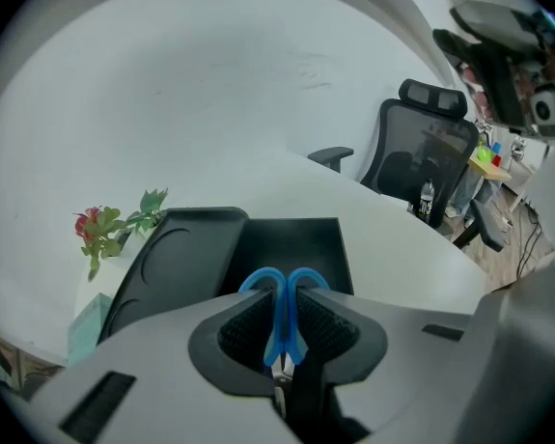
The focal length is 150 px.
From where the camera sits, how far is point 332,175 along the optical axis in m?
0.327

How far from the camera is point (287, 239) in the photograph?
185 mm

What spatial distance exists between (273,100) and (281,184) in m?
0.263

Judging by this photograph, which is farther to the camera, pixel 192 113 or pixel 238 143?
pixel 238 143

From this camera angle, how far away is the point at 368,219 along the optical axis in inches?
8.70

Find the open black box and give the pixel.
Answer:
[304, 244]

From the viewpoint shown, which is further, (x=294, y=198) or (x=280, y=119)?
(x=280, y=119)

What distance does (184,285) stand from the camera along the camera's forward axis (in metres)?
0.127

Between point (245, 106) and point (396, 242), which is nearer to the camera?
point (396, 242)

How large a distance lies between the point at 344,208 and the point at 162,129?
43.2 cm

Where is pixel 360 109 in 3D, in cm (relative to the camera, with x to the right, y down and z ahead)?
(38.1, -52.4, 51.2)

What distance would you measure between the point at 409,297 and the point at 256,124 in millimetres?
496

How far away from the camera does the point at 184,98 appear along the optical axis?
0.239m

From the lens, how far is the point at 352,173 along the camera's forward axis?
30.30 inches

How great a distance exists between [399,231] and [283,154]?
1.275 ft

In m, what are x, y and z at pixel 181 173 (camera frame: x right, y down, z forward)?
(-0.255, -0.128, 0.340)

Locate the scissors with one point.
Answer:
[263,282]

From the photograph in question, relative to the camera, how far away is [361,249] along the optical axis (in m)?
0.190

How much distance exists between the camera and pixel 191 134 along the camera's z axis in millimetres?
299
